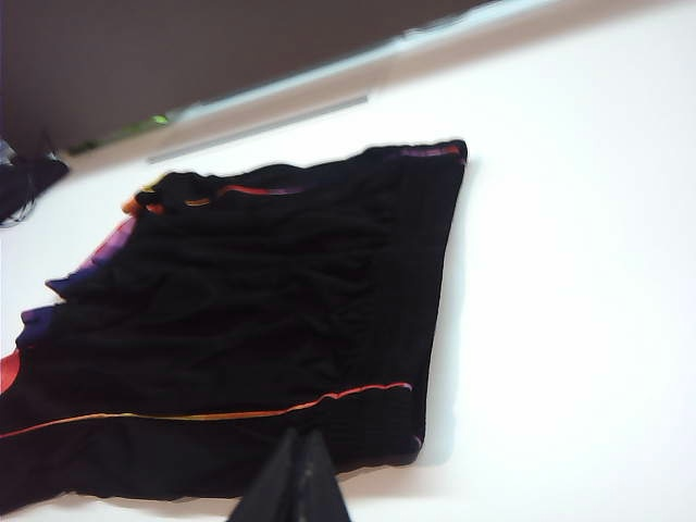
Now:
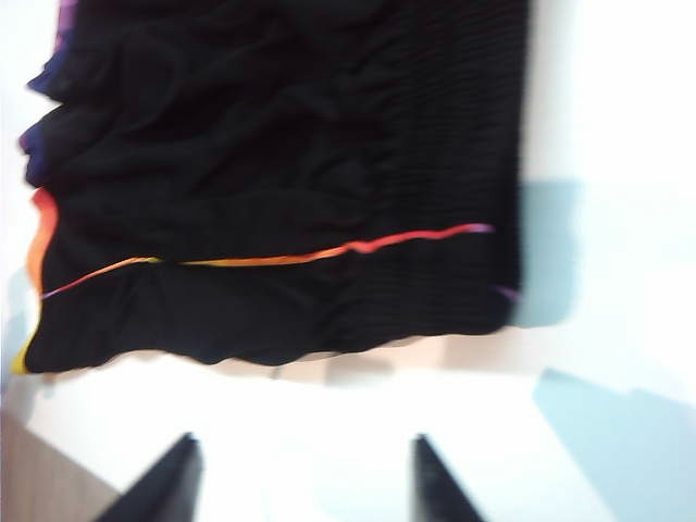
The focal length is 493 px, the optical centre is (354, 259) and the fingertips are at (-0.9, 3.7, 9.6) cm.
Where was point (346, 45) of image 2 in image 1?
[341, 301]
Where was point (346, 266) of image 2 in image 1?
[315, 413]
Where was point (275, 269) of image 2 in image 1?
[250, 421]
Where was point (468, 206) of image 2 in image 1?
[403, 375]
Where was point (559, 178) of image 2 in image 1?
[450, 385]
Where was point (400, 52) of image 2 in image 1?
[371, 309]
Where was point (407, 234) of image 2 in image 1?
[365, 387]
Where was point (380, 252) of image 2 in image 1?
[345, 398]
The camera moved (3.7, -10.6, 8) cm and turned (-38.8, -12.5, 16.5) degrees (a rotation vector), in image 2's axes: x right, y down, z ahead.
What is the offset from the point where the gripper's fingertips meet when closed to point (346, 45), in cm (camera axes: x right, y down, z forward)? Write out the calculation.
In image 1: (341, 301)
Lens distortion: small
Without the rotation = (341, 301) rotated by (38.8, 12.5, -16.5) degrees = (419, -88)
Parallax in y = -88 − 45 = -133 px
Pixels from centre = -88 − 259 = -347 px
Depth = (focal length × move down − pixels from centre × move ahead) ÷ parallax = (493 × (-10.6) − (-347) × 8) ÷ (-133) = (-5225.8 − (-2776)) ÷ (-133) = -2449.8 ÷ (-133) = 18.4 cm
Right of the camera = (x − centre x) × depth ÷ focal length = (346 − 354) × 18.4 ÷ 493 = -0.3 cm
Down from the camera = (y − centre y) × depth ÷ focal length = (45 − 259) × 18.4 ÷ 493 = -8.0 cm
Offset = (right, down, depth) − fingertips = (-0.3, -8.0, 18.4) − (-0.9, 3.7, 9.6) = (0.6, -11.7, 8.8) cm
Between the fingers? no
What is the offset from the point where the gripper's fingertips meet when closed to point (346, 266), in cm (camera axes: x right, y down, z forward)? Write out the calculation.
In image 1: (315, 413)
Lens distortion: small
Without the rotation = (315, 413) rotated by (38.8, 12.5, -16.5) degrees = (422, 57)
Parallax in y = 57 − 266 = -209 px
Pixels from centre = 57 − 259 = -202 px
Depth = (focal length × move down − pixels from centre × move ahead) ÷ parallax = (493 × (-10.6) − (-202) × 8) ÷ (-209) = (-5225.8 − (-1616)) ÷ (-209) = -3609.8 ÷ (-209) = 17.3 cm
Right of the camera = (x − centre x) × depth ÷ focal length = (346 − 354) × 17.3 ÷ 493 = -0.3 cm
Down from the camera = (y − centre y) × depth ÷ focal length = (266 − 259) × 17.3 ÷ 493 = 0.2 cm
Offset = (right, down, depth) − fingertips = (-0.3, 0.2, 17.3) − (-0.9, 3.7, 9.6) = (0.6, -3.5, 7.7) cm
Between the fingers? no
